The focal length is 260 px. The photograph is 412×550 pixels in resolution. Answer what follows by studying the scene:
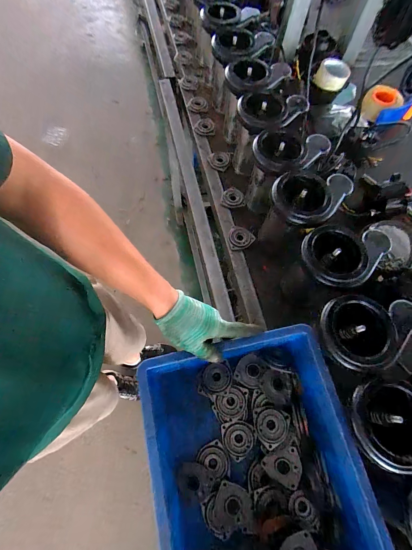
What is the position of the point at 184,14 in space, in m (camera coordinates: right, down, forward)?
(-0.085, -1.008, 1.015)

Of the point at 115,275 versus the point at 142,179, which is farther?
the point at 142,179

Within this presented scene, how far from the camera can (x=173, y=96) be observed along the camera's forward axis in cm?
89.4

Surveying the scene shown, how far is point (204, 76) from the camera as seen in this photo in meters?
0.877

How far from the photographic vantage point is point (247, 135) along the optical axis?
64.7 centimetres

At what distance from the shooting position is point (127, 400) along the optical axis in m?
1.194

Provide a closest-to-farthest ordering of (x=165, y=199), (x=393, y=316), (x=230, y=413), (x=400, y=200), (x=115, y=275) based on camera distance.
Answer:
(x=115, y=275) < (x=393, y=316) < (x=230, y=413) < (x=400, y=200) < (x=165, y=199)

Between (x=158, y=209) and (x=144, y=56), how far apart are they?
1403 millimetres

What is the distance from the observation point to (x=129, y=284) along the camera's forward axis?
14.56 inches

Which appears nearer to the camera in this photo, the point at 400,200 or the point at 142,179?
the point at 400,200

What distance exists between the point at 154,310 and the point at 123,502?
1.182m

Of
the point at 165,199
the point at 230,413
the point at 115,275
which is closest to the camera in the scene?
the point at 115,275

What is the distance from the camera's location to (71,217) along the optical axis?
1.112 feet

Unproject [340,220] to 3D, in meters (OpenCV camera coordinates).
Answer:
(0.366, -0.148, 0.714)

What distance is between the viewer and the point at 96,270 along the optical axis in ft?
1.198

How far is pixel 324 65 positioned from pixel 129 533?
6.048 ft

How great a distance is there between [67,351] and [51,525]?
1.254m

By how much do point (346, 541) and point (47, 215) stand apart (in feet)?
2.072

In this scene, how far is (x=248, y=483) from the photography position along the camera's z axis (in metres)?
0.455

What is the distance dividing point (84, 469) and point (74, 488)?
0.242ft

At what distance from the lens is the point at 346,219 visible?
0.706 meters

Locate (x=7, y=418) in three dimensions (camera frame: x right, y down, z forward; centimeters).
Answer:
(-18.5, 13.3, 24.3)

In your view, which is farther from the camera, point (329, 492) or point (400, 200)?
point (400, 200)
